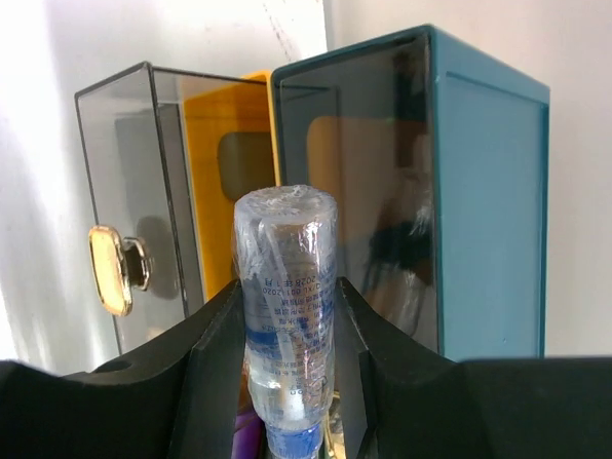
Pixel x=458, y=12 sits 42 cm from the camera.
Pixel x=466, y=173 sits 17 cm from the camera.
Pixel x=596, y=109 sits 36 cm from the camera.
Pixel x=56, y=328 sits 26 cm from the camera.
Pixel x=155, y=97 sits 15 cm from the camera.
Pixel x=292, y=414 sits 15 cm from the camera.
